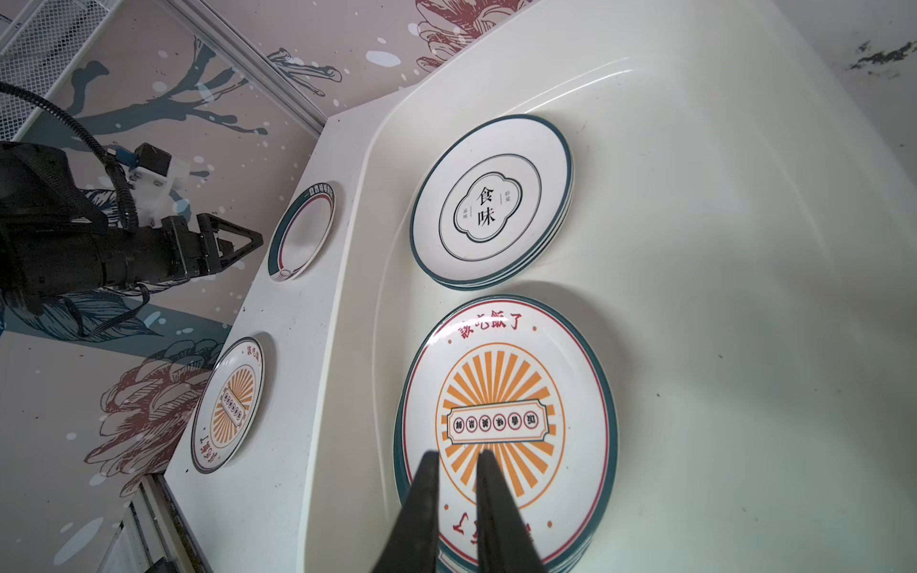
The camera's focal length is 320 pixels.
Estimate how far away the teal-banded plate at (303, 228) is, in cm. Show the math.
Actual size ≈ 17.9 cm
Edge pixels: (274, 280), (328, 185)
Size in the image = √((328 - 274)² + (280 - 185)²) = 109 px
Distance from the camera = focal length × actual size / size in the image = 320 × 17.9 / 109 = 52.6 cm
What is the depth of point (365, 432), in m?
0.269
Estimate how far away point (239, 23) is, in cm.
57.8
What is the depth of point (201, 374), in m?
0.628
